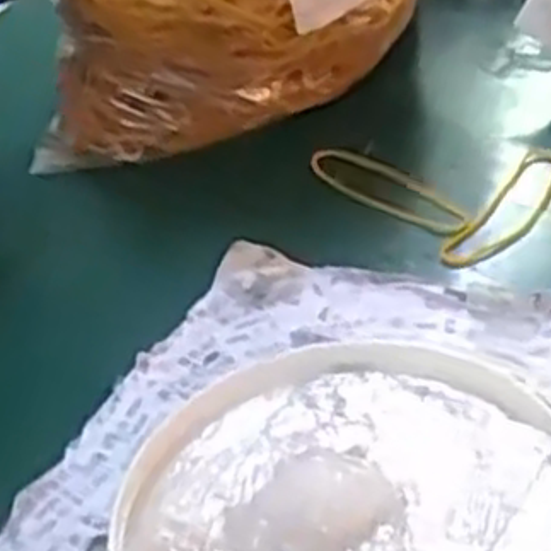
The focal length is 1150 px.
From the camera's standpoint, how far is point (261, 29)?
1.458ft

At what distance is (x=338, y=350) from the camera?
342mm

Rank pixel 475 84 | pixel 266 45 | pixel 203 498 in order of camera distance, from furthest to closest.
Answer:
pixel 475 84
pixel 266 45
pixel 203 498

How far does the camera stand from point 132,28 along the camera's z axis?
44.6 centimetres

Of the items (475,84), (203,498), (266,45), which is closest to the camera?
(203,498)

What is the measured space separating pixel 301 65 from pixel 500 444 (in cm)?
20.8

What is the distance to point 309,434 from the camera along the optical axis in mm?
323

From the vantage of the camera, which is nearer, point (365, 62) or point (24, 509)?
point (24, 509)

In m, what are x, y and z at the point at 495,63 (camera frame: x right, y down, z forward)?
(0.099, -0.095, 0.509)

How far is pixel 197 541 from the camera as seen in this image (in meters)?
0.297

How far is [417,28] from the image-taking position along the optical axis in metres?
0.535

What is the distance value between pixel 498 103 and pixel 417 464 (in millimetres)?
224

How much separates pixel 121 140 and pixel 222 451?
19.6 cm

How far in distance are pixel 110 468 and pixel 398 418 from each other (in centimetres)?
8.5

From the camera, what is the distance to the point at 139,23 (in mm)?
443

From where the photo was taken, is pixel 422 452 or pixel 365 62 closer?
pixel 422 452

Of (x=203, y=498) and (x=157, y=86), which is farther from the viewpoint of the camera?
(x=157, y=86)

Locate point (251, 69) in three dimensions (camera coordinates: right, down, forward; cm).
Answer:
(-1.0, -8.2, 45.4)

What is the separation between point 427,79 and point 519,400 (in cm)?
23.6

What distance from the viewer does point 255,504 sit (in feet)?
0.990

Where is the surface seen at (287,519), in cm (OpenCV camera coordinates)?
(0.3, 6.1, 29.7)

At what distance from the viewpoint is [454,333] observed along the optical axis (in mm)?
364

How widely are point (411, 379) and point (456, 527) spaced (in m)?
0.053
